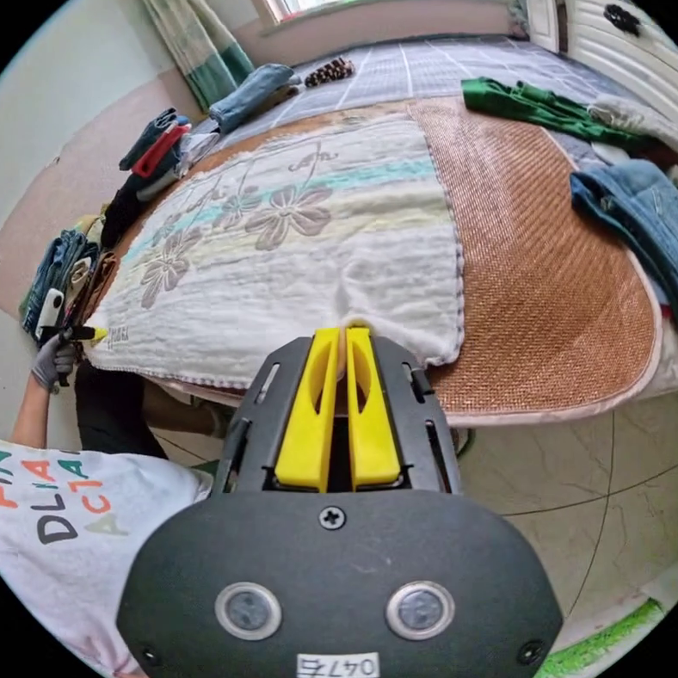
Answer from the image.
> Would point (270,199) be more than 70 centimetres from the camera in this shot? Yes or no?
no
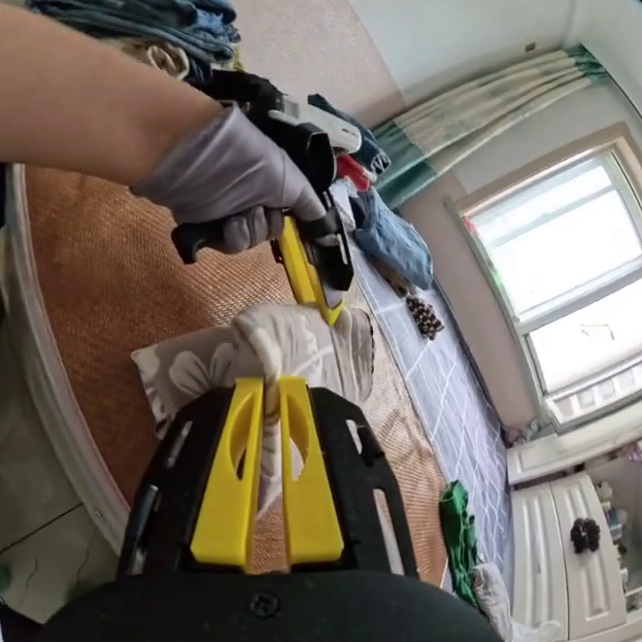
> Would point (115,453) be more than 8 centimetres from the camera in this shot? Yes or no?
yes
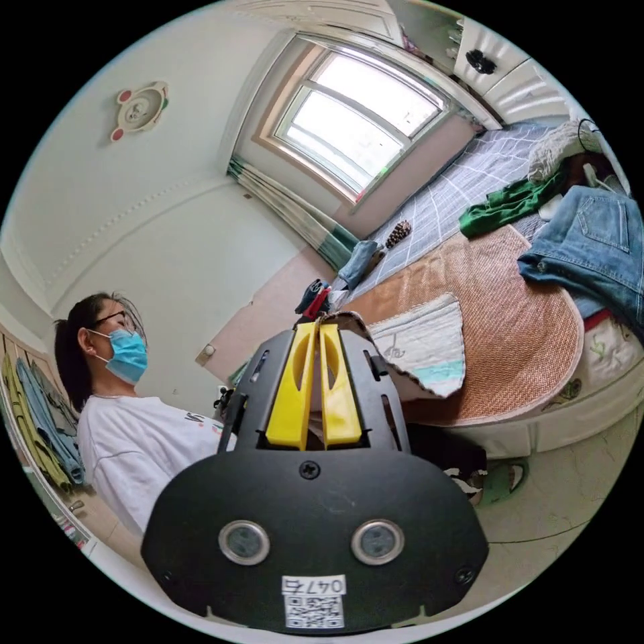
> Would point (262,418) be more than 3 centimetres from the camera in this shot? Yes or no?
yes
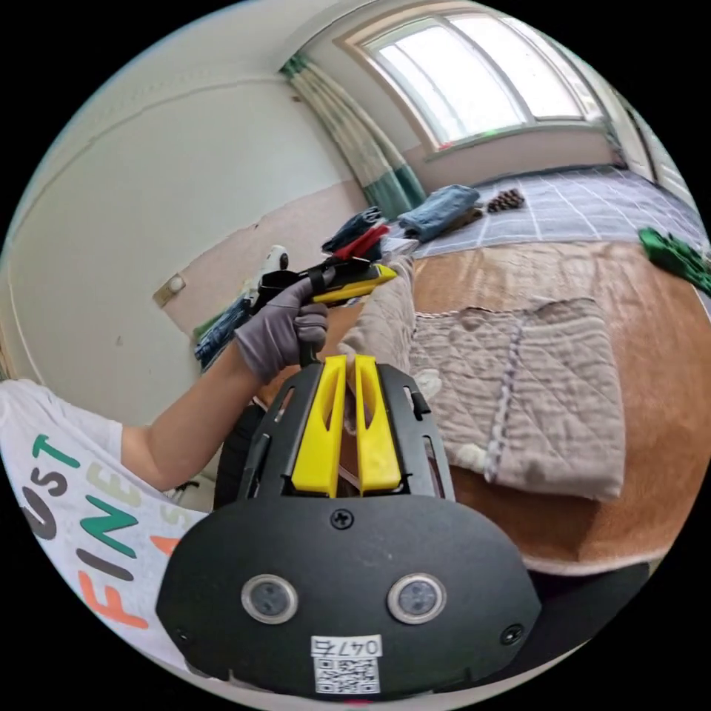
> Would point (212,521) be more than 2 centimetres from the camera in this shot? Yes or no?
yes
